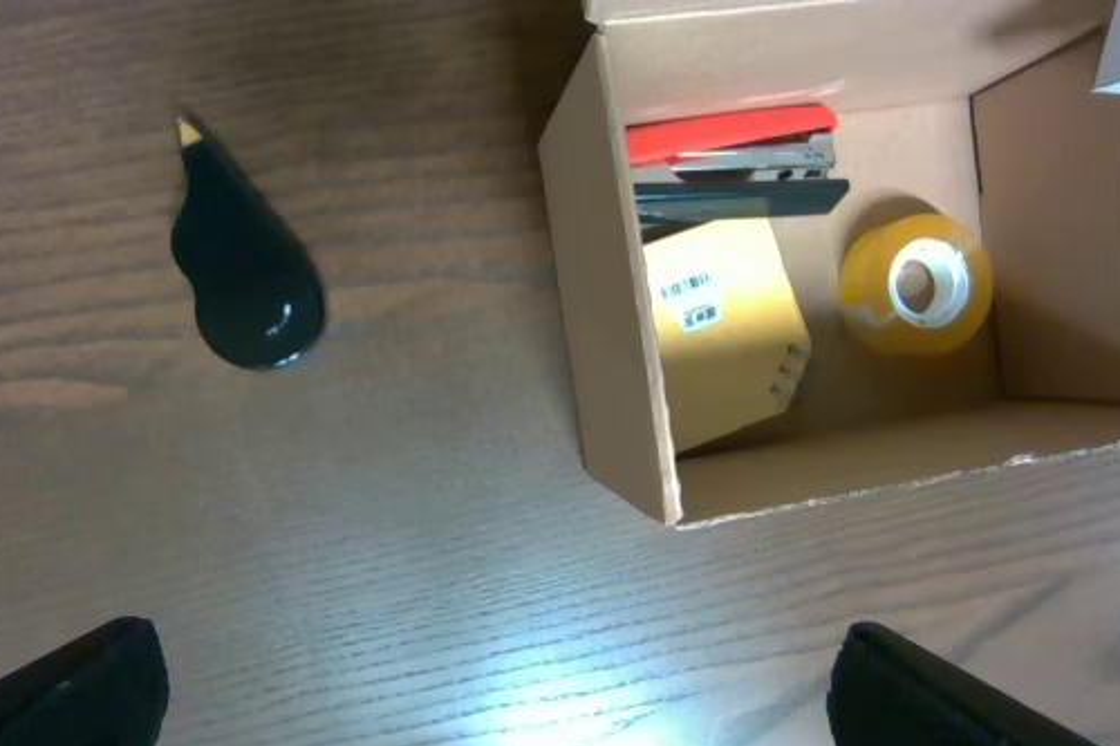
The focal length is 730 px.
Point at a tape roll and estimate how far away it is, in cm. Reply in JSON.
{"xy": [917, 276], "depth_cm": 29.2}
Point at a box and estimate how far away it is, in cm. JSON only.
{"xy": [982, 137], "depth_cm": 30.0}
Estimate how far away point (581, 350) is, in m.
0.267
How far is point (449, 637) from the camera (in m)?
0.293
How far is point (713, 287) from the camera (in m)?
0.281
